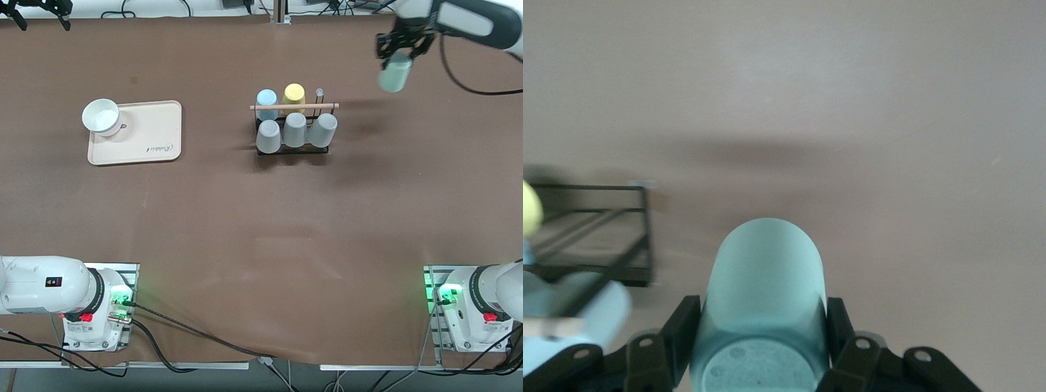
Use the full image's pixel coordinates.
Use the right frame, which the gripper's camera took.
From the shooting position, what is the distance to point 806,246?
7.28 inches

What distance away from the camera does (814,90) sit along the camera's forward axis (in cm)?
35.7

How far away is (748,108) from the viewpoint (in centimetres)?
36.0

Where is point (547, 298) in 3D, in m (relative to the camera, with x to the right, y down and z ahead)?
(-0.205, 0.087, 0.269)

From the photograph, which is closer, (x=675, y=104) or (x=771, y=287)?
(x=771, y=287)

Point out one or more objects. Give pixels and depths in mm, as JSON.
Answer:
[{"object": "blue cup", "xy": [593, 314], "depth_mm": 285}, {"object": "mint cup", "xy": [762, 310], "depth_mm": 126}]

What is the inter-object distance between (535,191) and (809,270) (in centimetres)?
38.2

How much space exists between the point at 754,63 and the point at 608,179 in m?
0.220

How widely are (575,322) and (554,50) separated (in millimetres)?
286

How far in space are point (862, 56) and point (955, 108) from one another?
0.415 feet

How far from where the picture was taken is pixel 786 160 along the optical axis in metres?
0.379

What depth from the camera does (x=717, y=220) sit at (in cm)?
39.7

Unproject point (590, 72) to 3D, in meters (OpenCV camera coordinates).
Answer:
(-0.216, -0.137, 0.344)

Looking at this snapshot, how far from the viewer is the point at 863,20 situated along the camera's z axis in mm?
338

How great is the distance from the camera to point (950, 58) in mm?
352

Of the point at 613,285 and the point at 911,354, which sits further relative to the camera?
the point at 613,285

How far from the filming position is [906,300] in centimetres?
43.8

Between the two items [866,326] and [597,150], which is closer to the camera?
[597,150]
